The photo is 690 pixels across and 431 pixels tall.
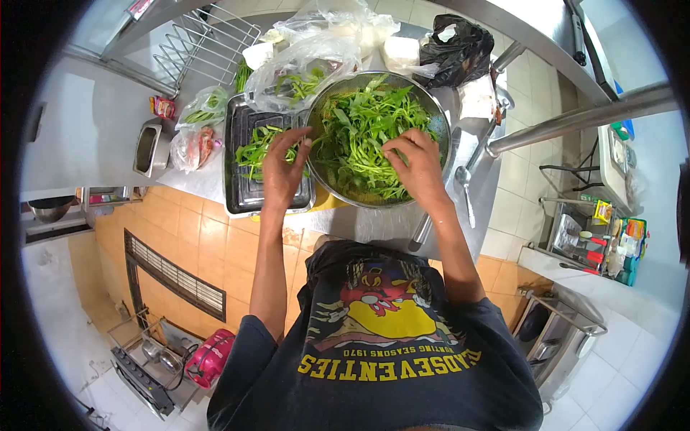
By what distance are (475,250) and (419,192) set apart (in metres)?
0.35

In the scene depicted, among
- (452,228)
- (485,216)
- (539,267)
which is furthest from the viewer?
(539,267)

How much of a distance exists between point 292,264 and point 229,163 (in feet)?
3.51

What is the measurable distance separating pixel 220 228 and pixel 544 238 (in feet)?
8.39

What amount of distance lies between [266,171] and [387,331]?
299 mm

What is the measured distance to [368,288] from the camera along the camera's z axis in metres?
0.37

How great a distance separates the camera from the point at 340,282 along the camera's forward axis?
1.337 feet

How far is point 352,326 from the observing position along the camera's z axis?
10.49 inches

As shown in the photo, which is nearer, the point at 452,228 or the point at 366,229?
the point at 452,228

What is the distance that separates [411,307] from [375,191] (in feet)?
0.86

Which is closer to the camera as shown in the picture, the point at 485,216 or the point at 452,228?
the point at 452,228

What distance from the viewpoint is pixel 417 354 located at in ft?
0.70

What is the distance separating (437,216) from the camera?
1.086ft

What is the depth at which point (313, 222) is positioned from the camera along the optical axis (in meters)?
1.58

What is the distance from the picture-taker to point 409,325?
270mm

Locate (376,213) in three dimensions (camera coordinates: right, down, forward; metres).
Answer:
(0.047, -0.003, 0.548)

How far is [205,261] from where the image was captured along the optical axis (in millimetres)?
1467

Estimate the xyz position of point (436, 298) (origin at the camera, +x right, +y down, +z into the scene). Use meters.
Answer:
(0.152, 0.162, 0.384)

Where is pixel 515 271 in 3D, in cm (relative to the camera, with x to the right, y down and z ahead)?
(125.8, 44.9, 139.2)

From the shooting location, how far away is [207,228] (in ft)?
4.70

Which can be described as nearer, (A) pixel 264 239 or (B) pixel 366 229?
(A) pixel 264 239

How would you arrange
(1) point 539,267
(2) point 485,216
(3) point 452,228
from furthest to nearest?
(1) point 539,267, (2) point 485,216, (3) point 452,228

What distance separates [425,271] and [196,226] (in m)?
1.77
